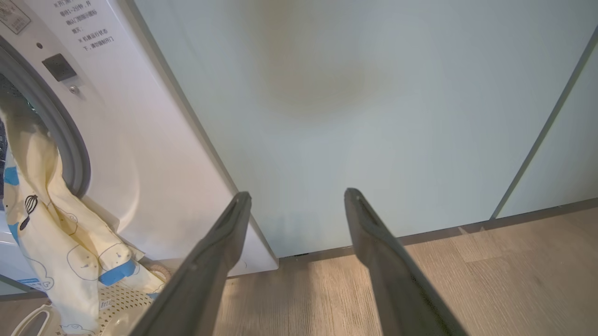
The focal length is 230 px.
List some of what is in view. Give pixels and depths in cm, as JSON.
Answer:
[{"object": "grey seal", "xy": [70, 140], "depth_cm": 25.7}, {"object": "washing machine", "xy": [121, 140], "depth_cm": 26.0}, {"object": "held garment", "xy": [46, 210], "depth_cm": 31.9}, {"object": "basket", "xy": [116, 303], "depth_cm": 46.2}]

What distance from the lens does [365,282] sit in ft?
1.53

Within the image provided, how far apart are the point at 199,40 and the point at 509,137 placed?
1.242 ft

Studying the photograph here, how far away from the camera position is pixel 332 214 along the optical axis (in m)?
0.36

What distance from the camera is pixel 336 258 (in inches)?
20.28

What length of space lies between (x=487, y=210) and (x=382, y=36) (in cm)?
39.0

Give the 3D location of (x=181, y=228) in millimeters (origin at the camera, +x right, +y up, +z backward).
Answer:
(-187, -94, -357)

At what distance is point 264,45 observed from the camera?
0.19m

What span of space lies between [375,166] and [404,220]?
6.33 inches

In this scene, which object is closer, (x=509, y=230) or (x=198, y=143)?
(x=198, y=143)

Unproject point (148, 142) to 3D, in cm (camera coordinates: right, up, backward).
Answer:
(-16.6, 3.0, -24.5)

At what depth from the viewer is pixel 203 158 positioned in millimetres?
267

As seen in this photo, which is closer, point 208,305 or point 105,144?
point 208,305

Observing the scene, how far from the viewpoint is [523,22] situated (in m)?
0.19

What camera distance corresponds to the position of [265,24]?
0.18m

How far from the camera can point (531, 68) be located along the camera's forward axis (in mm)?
223

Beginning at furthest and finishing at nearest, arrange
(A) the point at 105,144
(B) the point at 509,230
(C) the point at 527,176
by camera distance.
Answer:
1. (B) the point at 509,230
2. (C) the point at 527,176
3. (A) the point at 105,144

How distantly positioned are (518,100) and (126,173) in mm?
490
